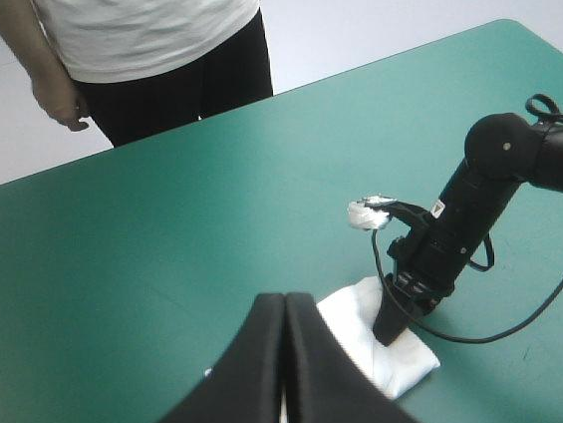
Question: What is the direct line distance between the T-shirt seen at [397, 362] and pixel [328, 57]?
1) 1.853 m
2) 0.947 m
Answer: 1)

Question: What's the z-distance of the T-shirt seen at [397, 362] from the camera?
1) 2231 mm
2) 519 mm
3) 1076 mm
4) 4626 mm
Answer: 2)

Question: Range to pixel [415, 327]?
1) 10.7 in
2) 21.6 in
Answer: 2)

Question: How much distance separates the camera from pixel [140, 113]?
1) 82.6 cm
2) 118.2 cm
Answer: 1)

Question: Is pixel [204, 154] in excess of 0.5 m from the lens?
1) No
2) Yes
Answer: 2)

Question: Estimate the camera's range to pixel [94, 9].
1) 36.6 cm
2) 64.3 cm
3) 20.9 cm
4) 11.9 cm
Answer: 2)

